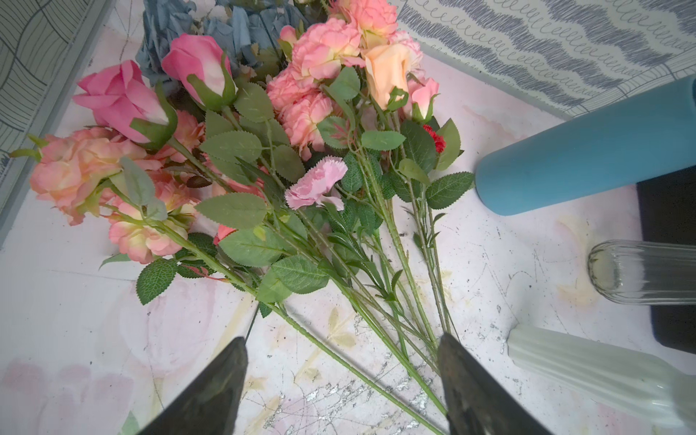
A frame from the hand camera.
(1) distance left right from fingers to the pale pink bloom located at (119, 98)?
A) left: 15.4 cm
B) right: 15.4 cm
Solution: A
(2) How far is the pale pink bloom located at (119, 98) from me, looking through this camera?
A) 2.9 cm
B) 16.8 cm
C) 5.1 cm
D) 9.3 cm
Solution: B
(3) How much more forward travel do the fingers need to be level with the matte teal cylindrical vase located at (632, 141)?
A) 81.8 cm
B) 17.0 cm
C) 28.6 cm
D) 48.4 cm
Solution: B
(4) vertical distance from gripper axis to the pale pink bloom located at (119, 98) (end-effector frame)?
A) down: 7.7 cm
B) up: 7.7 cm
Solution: B
